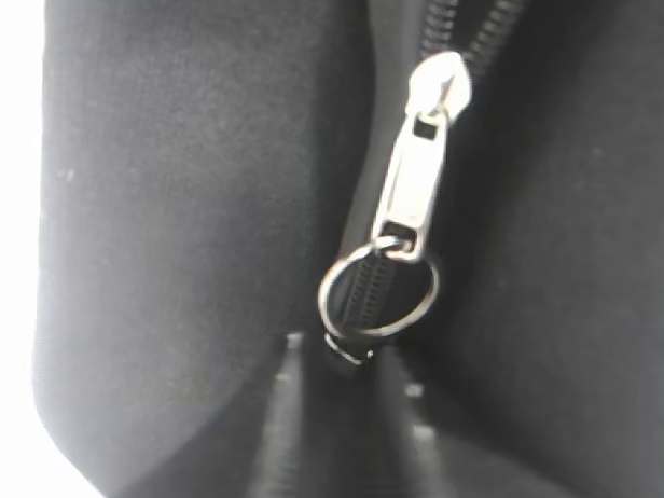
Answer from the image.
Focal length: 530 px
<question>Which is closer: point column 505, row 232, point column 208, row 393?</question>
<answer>point column 505, row 232</answer>
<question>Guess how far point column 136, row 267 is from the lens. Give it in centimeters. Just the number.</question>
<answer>11</answer>
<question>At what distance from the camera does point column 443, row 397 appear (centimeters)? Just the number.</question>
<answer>9</answer>
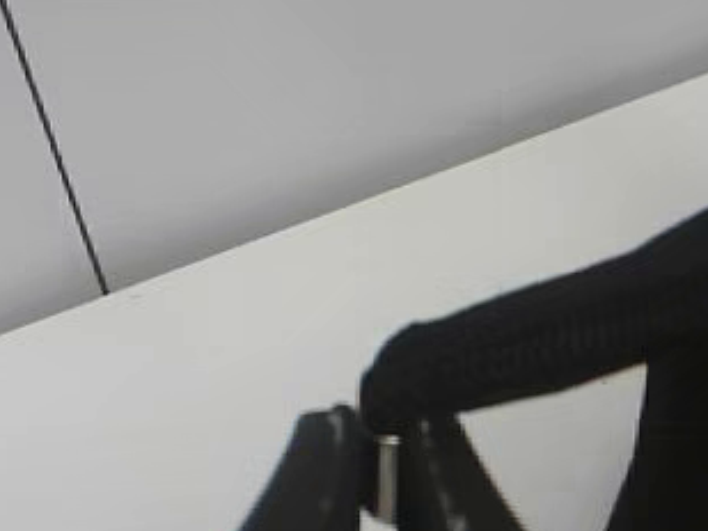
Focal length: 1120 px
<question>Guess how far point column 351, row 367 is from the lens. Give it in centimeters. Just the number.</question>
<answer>41</answer>
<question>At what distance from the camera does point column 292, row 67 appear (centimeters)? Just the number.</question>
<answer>46</answer>
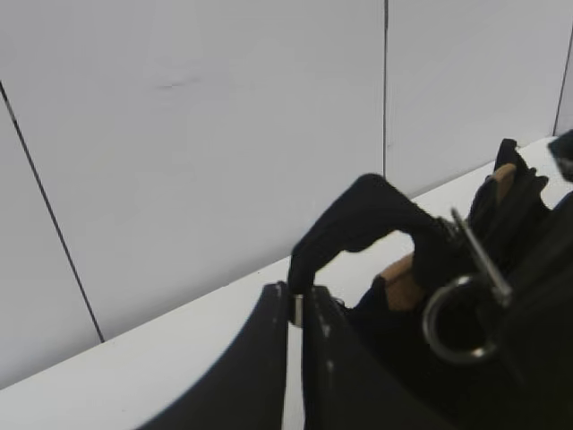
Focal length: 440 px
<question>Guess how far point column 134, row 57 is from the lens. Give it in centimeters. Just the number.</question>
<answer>36</answer>
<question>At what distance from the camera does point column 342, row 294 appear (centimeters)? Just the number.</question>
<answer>44</answer>
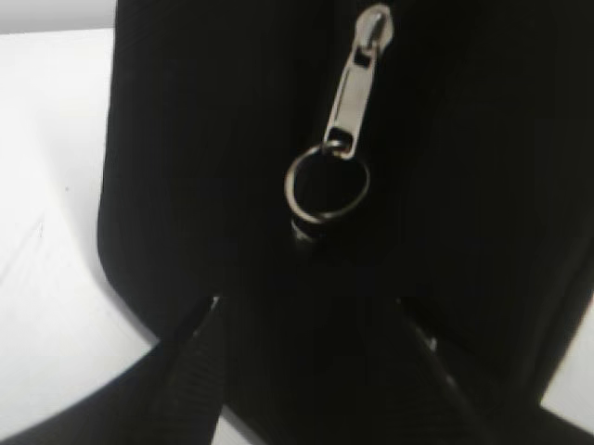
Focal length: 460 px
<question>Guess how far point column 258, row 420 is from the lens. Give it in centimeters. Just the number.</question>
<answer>13</answer>
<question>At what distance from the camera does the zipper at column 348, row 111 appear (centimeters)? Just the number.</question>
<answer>11</answer>
